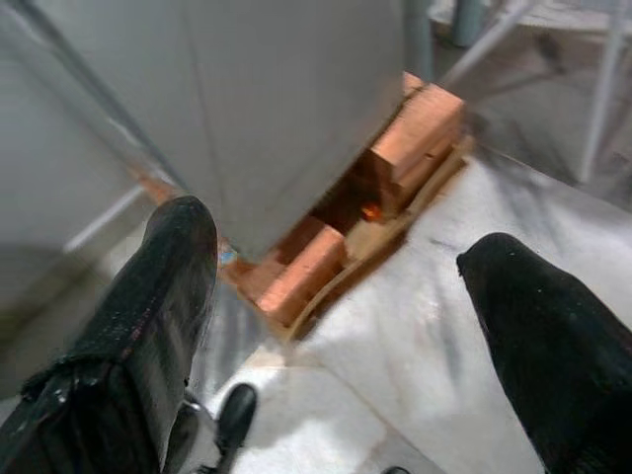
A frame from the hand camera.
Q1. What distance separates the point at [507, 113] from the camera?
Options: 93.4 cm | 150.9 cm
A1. 93.4 cm

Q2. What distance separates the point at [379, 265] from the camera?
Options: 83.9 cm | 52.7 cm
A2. 83.9 cm

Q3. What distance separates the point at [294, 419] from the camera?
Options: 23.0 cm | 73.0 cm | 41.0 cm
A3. 73.0 cm

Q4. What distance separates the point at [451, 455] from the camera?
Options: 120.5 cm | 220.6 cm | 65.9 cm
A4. 65.9 cm

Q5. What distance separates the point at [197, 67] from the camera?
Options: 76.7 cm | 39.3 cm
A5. 39.3 cm

